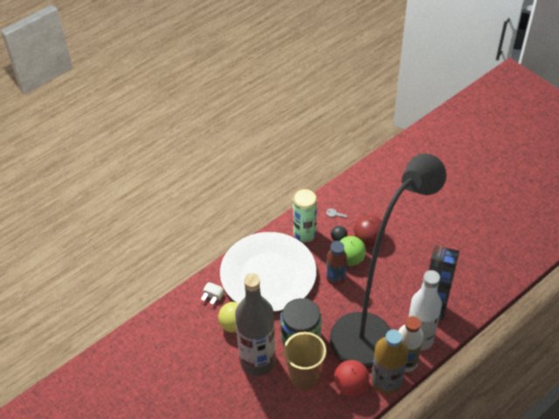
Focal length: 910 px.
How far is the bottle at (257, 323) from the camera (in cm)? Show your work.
Actual size ~ 7.3 cm
Opposite edges: (236, 325), (274, 323)
Size in the image = sqrt((274 - 236)**2 + (325 - 323)**2) = 38 px
Depth = focal length * actual size / size in the image = 910 * 7.3 / 38 = 174.8 cm
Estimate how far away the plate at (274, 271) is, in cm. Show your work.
Actual size ~ 21.0 cm
Opposite edges: (223, 260), (313, 280)
Size in the image = sqrt((313 - 223)**2 + (280 - 260)**2) = 92 px
Depth = focal length * actual size / size in the image = 910 * 21.0 / 92 = 207.7 cm
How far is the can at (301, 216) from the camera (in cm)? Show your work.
Actual size ~ 5.1 cm
Opposite edges: (293, 216), (316, 216)
Size in the image = 316 - 293 = 23 px
Depth = focal length * actual size / size in the image = 910 * 5.1 / 23 = 201.8 cm
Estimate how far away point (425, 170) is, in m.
1.72
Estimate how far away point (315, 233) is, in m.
2.09
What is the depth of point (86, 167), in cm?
324.3
